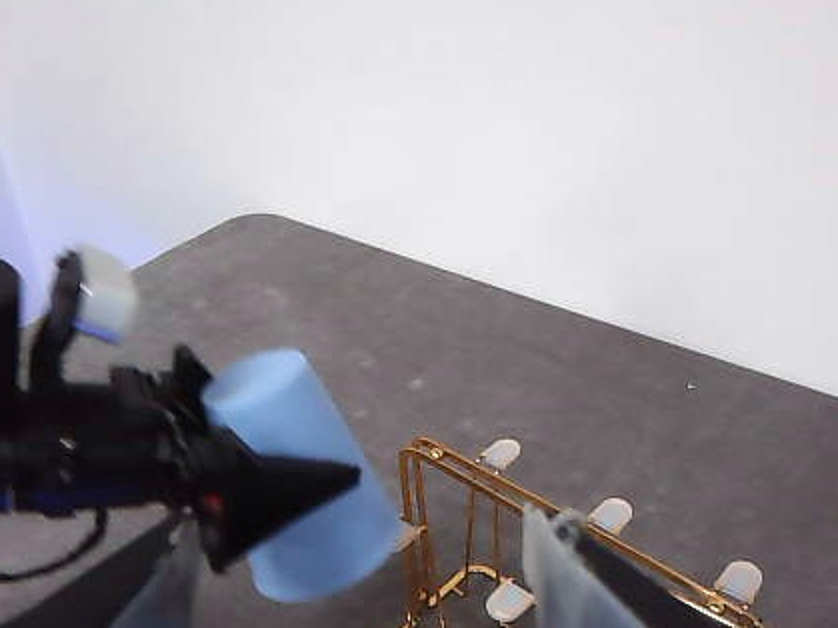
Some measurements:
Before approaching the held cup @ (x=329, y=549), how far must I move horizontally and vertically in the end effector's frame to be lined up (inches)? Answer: 1.0 to the left; 7.3 down
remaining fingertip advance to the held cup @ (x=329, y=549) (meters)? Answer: 0.279
